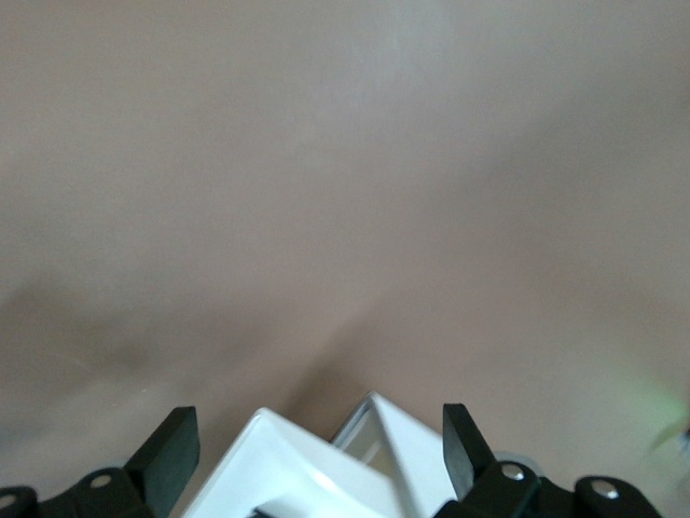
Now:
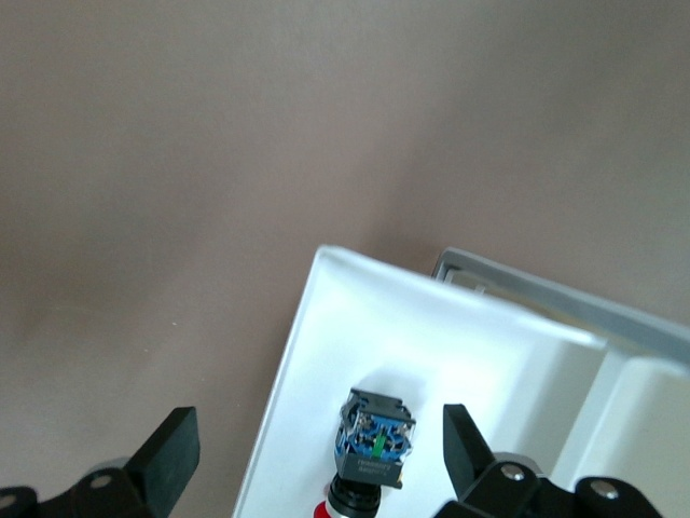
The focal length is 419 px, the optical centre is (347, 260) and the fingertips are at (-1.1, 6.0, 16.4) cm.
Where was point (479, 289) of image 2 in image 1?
[368, 455]
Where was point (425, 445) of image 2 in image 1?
out of view
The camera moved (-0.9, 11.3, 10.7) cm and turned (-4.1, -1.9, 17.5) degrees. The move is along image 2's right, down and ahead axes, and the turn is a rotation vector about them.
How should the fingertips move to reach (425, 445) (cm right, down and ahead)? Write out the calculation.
In image 1: out of view, so can't triangulate
Depth ≈ 25.2 cm
Right of the camera = (x - centre x) × depth / focal length = (425 - 347) × 25.2 / 419 = 4.7 cm
Down from the camera = (y - centre y) × depth / focal length = (445 - 260) × 25.2 / 419 = 11.1 cm
From the fingertips = (right, down, depth) - fingertips = (4.7, 11.1, 25.2) - (-1.1, 6.0, 16.4) = (5.8, 5.1, 8.8) cm
Between the fingers? no
